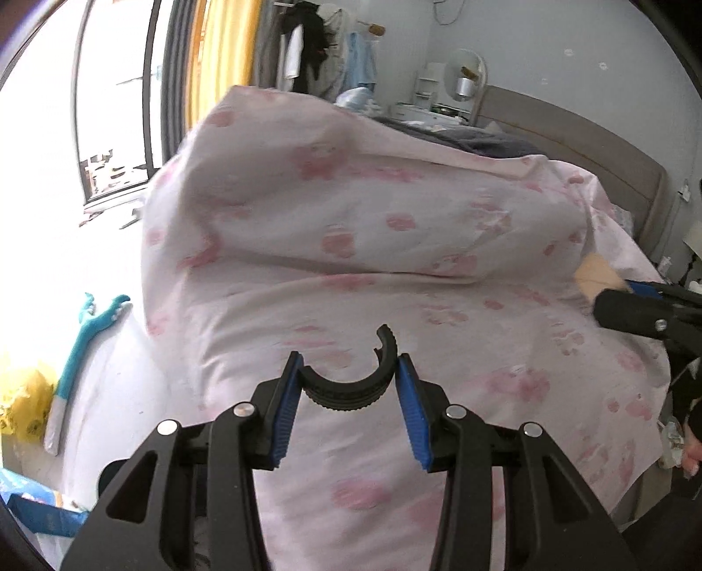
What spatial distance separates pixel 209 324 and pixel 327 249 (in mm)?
124

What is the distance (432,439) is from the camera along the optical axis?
0.069 metres

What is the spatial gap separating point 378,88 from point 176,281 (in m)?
2.414

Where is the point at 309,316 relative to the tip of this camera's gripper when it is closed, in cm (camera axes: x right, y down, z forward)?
(-3.1, -1.5, 8.2)

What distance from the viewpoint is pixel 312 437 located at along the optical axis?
141 mm

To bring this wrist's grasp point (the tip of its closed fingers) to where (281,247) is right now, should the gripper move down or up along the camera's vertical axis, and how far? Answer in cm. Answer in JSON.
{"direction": "up", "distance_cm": 7.6}

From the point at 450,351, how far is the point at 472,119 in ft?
7.058

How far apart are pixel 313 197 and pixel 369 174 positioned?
2.77 inches

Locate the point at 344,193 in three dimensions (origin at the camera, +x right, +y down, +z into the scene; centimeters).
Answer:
(-0.5, -9.8, 26.0)

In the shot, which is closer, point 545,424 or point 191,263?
point 545,424

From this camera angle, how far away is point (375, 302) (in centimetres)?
23.7

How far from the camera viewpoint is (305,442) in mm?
139

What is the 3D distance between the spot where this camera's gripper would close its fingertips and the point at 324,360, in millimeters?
57

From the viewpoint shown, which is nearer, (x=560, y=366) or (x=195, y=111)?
(x=560, y=366)

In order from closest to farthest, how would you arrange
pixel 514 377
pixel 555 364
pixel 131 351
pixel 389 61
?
pixel 514 377 → pixel 555 364 → pixel 131 351 → pixel 389 61

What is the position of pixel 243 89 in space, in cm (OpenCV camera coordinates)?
(-11.5, -21.9, 21.7)

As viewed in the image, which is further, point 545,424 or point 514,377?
point 514,377

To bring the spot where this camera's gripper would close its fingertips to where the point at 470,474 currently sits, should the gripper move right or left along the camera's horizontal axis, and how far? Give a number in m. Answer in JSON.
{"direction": "right", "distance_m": 0.029}

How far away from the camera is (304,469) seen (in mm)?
126

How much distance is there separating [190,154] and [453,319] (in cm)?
29.6

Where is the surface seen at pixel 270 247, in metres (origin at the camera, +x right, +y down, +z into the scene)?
(-0.075, -0.041, 0.248)

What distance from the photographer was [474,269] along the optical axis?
273 millimetres

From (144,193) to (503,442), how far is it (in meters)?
2.164

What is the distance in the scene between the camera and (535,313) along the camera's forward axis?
264mm

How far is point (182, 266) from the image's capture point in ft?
0.826

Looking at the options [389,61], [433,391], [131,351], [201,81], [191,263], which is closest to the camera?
[433,391]

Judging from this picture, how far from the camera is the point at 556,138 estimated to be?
1.178 meters
